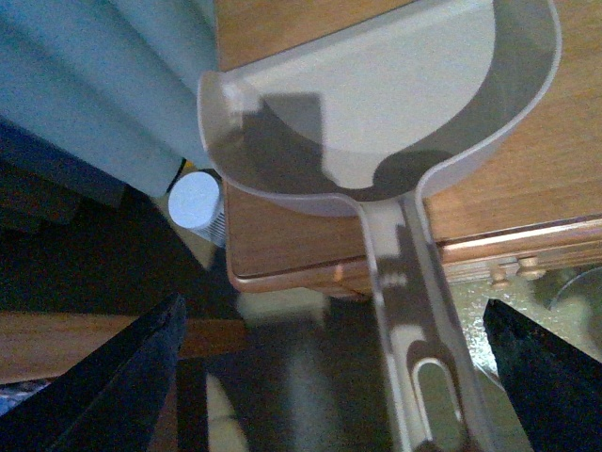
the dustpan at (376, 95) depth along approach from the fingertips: 21.2 cm.
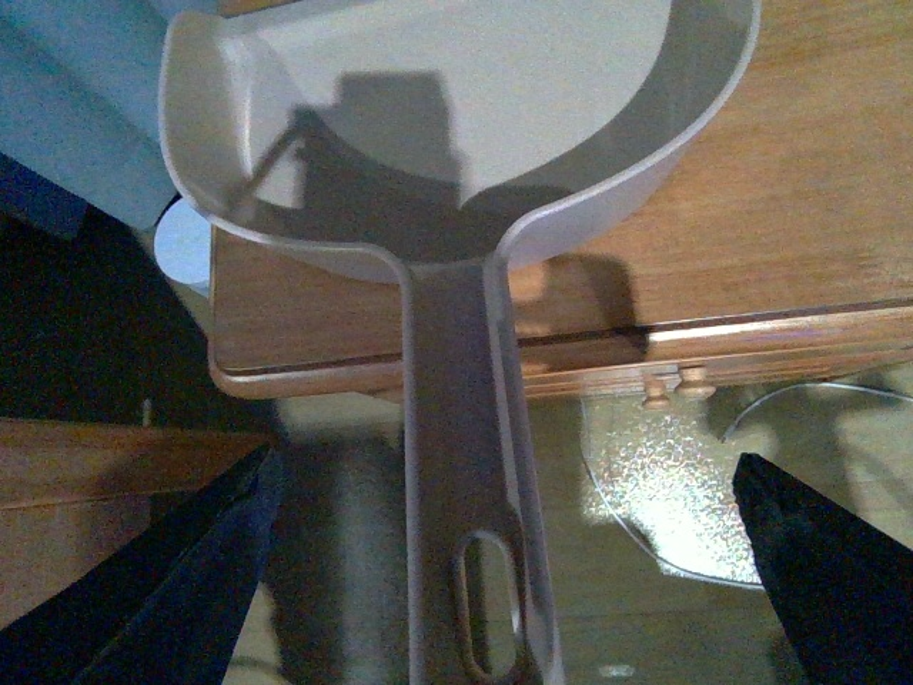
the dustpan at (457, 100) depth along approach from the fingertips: 18.9 cm.
